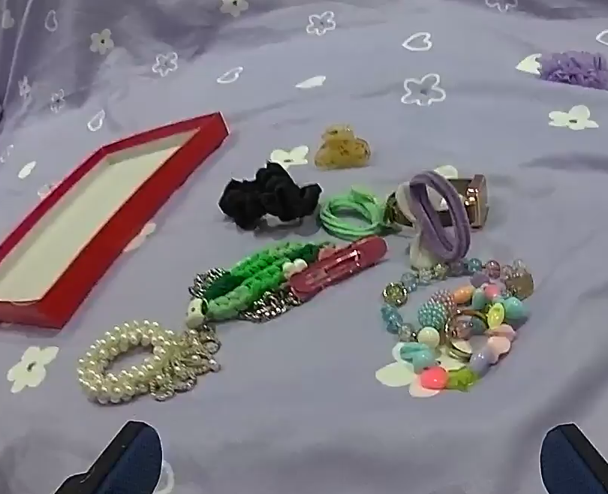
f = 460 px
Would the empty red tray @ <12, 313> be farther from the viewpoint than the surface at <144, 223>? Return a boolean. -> false
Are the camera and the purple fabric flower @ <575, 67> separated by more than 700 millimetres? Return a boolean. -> false
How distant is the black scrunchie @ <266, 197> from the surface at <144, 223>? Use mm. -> 131 millimetres
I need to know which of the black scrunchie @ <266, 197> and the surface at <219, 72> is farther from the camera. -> the surface at <219, 72>
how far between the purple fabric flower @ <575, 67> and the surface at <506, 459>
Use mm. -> 362 millimetres
